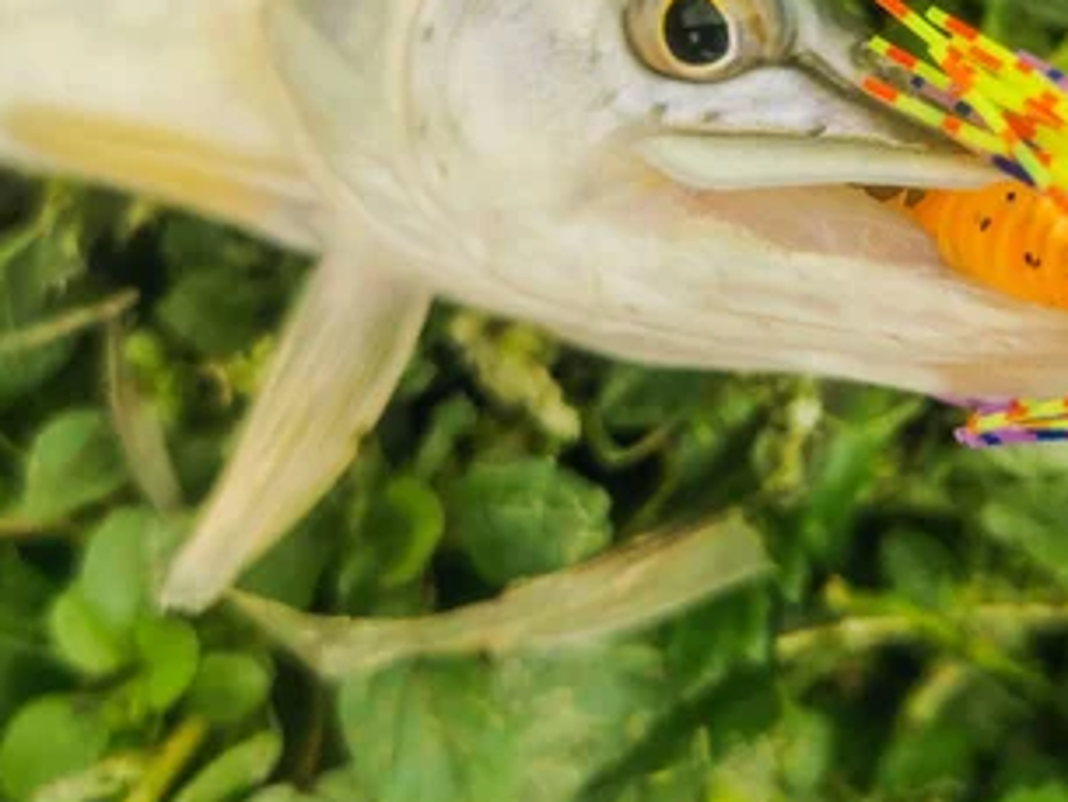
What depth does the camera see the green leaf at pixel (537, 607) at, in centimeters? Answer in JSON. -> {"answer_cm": 18.7}
